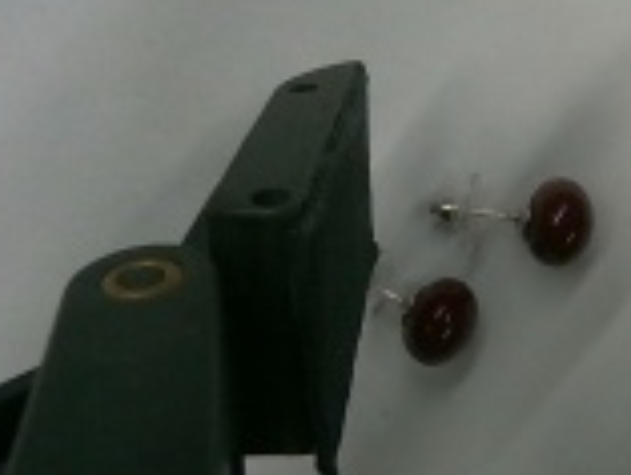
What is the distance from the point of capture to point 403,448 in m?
0.122

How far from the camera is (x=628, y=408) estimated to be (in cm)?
11.7

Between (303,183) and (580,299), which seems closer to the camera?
(303,183)

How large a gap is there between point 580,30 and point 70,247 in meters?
0.076

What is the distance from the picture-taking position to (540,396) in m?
0.118

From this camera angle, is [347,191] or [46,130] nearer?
[347,191]

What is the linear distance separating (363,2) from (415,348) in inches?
1.85

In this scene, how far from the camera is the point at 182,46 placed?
0.122 meters

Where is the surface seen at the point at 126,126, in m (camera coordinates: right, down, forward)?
(-0.025, -0.015, 0.124)

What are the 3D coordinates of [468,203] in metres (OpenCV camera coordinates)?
(0.021, -0.005, 0.118)

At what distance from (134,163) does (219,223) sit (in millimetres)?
49

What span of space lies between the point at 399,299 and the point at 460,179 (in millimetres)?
18

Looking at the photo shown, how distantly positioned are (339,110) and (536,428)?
55mm

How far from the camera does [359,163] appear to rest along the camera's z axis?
0.097 m

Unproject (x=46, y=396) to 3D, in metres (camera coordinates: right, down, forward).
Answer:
(-0.018, 0.011, 0.066)

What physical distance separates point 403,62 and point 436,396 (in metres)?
0.046

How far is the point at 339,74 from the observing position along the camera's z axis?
0.110m

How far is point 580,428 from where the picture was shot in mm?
118

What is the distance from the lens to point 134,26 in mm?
123

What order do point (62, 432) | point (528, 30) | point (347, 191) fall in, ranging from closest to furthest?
1. point (62, 432)
2. point (347, 191)
3. point (528, 30)

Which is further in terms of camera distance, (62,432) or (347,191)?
(347,191)

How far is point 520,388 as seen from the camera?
0.390 feet

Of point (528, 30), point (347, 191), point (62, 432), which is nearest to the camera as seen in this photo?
point (62, 432)
